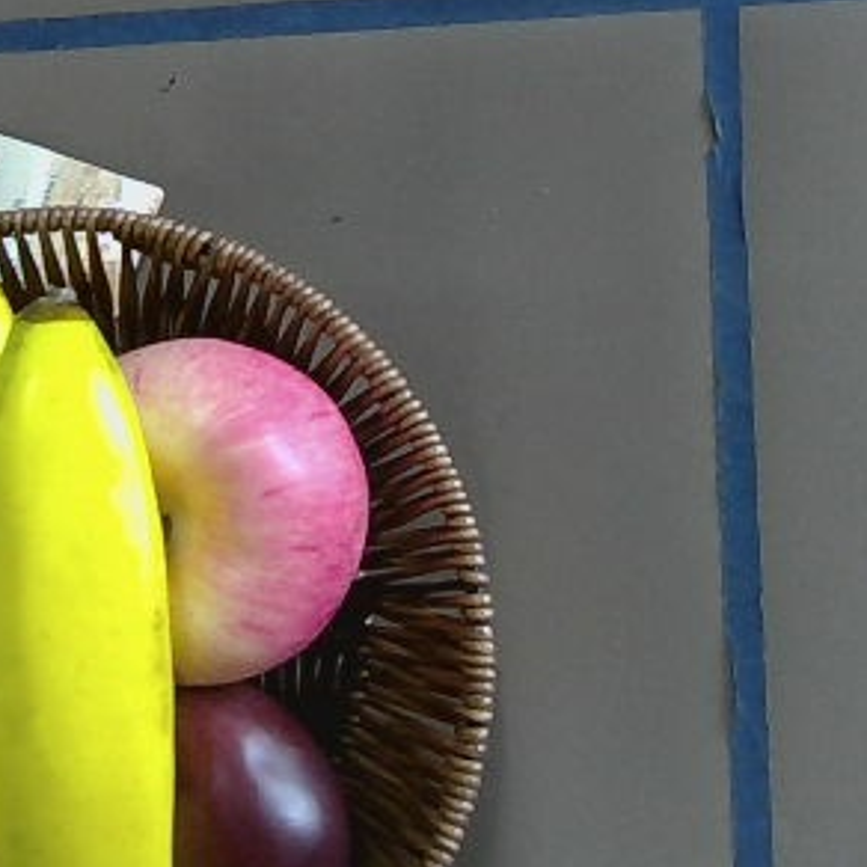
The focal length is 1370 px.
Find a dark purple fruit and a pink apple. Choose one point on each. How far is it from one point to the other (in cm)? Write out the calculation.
Dark purple fruit: at (262, 838), depth ≈ 32.2 cm
Pink apple: at (250, 446), depth ≈ 30.9 cm
Offset across the image ≈ 9.3 cm
Depth offset = 32.2 − 30.9 = 1.3 cm
Distance = √(offset across the image² + depth offset²) = √(9.3² + 1.3²) = 9.4 cm
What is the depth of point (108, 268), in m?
0.370
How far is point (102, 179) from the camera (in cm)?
40.1
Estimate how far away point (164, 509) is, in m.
0.314
